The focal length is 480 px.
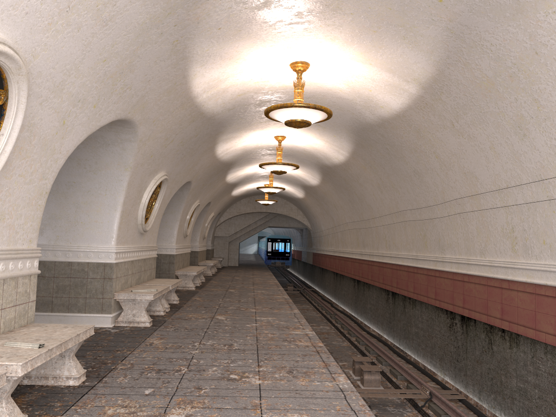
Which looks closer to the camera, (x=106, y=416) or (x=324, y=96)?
(x=106, y=416)

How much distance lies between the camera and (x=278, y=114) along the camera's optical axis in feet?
22.6

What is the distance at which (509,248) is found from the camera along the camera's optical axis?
6473 mm

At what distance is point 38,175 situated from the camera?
14.7 ft

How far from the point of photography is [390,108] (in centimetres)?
778

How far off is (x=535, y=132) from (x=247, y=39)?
3.53 m

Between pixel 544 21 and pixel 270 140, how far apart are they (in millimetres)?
8516

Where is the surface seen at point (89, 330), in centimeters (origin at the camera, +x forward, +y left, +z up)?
(452, 177, -115)

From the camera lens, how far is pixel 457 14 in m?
4.82

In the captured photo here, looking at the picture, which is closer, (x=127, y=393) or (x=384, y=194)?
(x=127, y=393)

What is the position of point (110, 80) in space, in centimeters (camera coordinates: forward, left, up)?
(490, 171, 131)

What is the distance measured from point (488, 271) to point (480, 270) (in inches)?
10.5

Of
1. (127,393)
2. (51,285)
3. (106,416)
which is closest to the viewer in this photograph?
(106,416)

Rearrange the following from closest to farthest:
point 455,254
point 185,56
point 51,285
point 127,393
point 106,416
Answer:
point 106,416 → point 127,393 → point 185,56 → point 51,285 → point 455,254

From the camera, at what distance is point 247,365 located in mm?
5324

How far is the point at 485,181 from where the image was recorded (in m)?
6.76

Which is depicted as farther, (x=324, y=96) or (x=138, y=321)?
(x=324, y=96)

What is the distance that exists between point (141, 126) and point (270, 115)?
1.84m

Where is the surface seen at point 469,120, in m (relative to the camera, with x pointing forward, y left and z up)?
(6.31, -2.51, 1.16)

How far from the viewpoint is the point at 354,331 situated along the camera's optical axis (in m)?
12.9

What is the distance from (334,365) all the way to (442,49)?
380cm

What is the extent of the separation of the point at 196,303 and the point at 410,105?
6131 millimetres

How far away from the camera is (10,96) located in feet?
11.6
